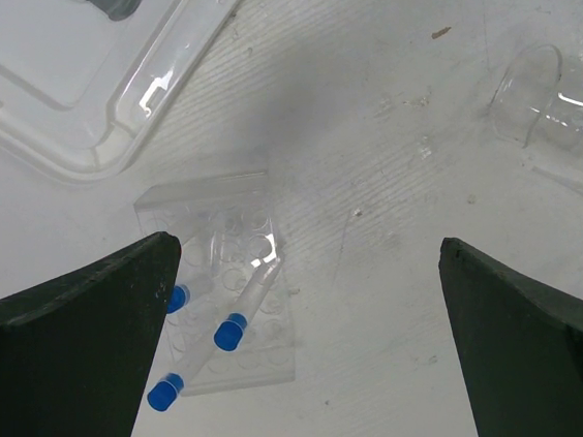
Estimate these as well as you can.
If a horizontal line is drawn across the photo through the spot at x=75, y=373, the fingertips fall above it.
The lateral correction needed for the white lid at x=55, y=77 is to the left.
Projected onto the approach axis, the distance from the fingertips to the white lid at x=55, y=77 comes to 13.2 cm.
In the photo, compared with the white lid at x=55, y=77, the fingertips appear lower.
